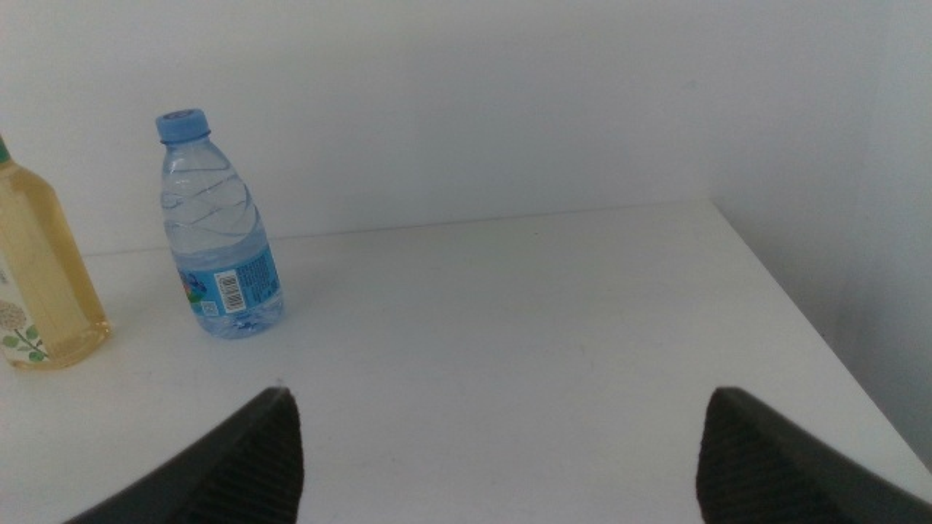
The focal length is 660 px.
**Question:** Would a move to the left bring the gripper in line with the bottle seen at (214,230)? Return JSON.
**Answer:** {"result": true}

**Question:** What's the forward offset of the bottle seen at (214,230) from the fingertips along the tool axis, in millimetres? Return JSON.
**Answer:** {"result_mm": 338}

